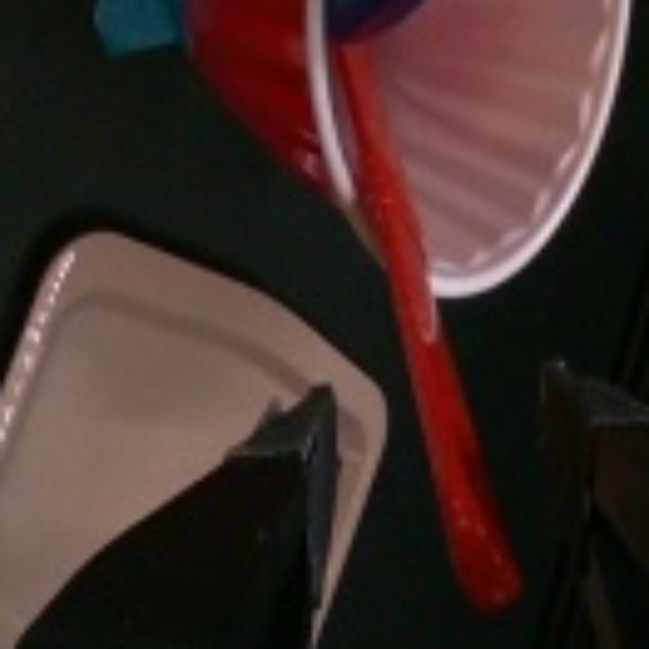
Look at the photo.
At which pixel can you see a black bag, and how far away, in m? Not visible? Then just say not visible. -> not visible
Let me know the depth of point 225,359. -> roughly 0.269 metres
Estimate the true distance between point 66,448 and point 359,438. -> roughly 0.103 metres
Find a red cup. Give the pixel, then the depth in m. Not visible? Then just say not visible. -> 517,66, 0.213 metres
